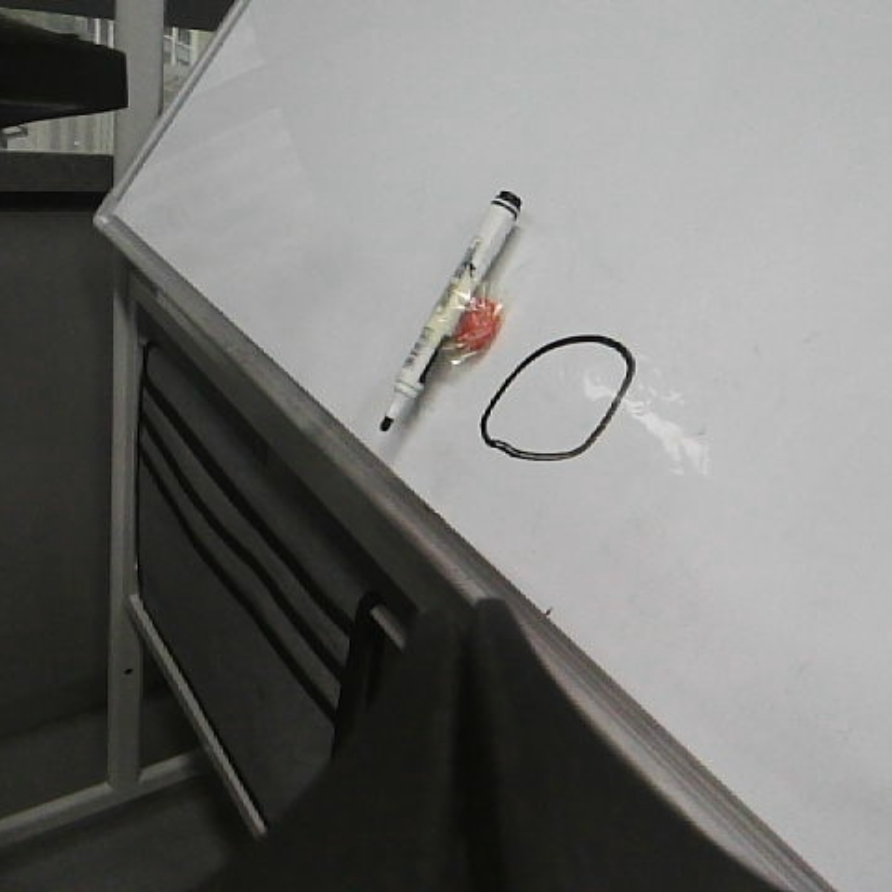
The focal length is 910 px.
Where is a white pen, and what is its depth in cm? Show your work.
Position in the image: (487, 242)
Opposite edges: (384, 429), (514, 193)
Span in pixels = sqrt((514 - 384)^2 + (429 - 193)^2) = 269 px
True span ≈ 13.8 cm
Depth = focal length * true span / span in pixels = 910 * 13.8 / 269 = 46.7 cm
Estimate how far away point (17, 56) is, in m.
0.334
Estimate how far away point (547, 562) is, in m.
0.399
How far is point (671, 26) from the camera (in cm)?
46.1
